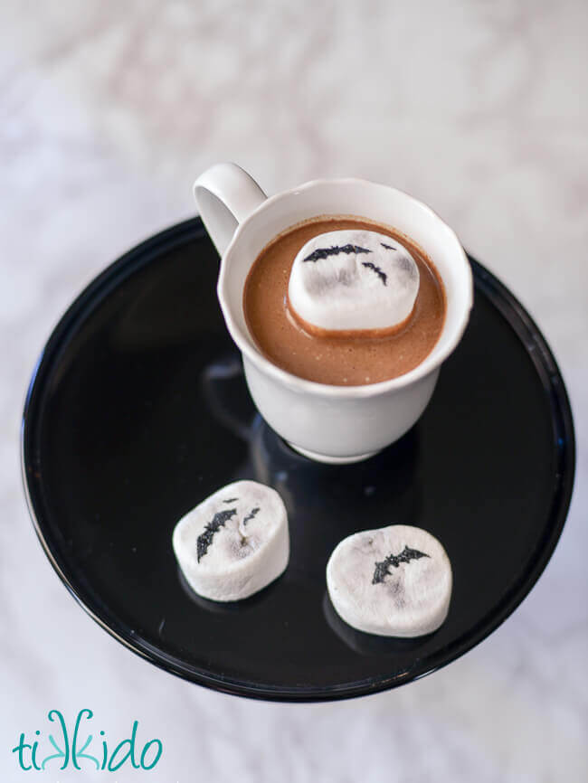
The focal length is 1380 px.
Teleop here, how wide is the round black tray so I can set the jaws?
About 0.213 metres.
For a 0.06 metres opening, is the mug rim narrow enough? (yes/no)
No.
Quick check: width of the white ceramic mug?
About 0.088 metres.
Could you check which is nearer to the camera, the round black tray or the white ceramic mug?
The white ceramic mug.
